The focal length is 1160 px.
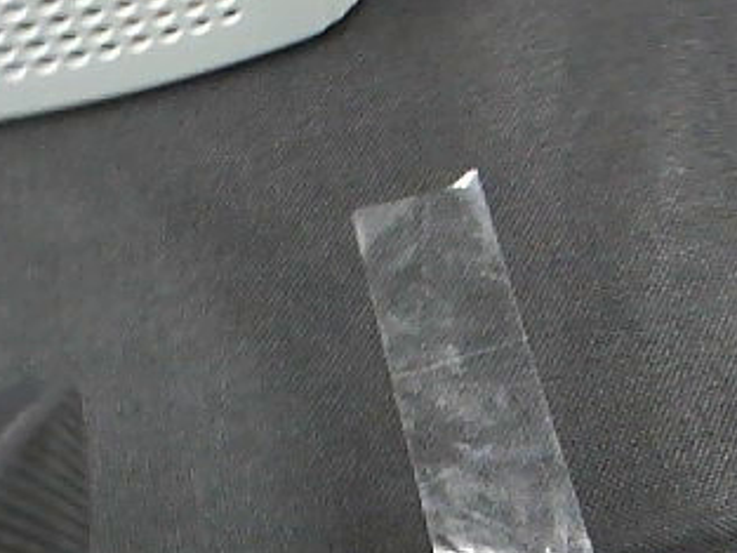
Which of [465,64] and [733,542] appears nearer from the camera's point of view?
[733,542]

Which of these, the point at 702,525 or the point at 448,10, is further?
the point at 448,10

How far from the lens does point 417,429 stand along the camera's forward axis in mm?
360

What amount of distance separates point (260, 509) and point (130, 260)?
9.4cm

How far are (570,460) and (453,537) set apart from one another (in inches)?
1.64

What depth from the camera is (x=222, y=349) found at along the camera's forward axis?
375 millimetres

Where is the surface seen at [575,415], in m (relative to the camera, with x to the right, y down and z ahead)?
(0.063, 0.042, 0.358)

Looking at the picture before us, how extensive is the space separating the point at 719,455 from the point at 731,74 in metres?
0.136

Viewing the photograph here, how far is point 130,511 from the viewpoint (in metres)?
0.357

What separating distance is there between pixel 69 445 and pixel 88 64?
0.284 metres

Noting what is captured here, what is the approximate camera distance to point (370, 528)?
35.0 centimetres

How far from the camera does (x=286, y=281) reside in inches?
15.05

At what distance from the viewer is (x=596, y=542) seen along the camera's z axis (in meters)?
0.343

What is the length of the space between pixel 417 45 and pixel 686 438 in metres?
0.165

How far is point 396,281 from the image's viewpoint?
0.379 metres

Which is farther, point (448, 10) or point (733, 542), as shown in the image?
point (448, 10)

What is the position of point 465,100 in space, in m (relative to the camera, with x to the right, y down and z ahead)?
(0.034, -0.062, 0.404)

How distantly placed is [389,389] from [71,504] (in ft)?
0.819

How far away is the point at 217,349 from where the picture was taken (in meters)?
0.375

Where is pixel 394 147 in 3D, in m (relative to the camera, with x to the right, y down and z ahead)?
(0.009, -0.045, 0.399)

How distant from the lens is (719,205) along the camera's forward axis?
0.381m
